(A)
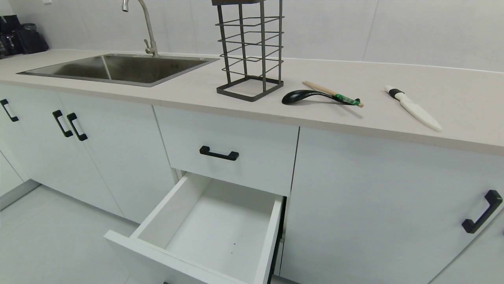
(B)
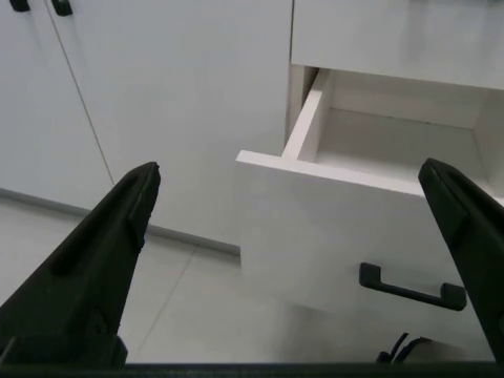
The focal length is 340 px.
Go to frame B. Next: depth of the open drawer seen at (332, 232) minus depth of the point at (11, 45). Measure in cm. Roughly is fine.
-27
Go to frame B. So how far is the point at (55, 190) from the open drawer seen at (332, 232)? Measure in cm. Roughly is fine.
73
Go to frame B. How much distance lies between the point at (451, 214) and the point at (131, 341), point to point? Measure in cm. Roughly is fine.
74
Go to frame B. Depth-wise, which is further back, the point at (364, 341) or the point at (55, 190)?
point at (55, 190)
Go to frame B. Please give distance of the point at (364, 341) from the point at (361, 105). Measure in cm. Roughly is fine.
47
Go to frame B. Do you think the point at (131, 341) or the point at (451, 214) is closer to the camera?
point at (451, 214)
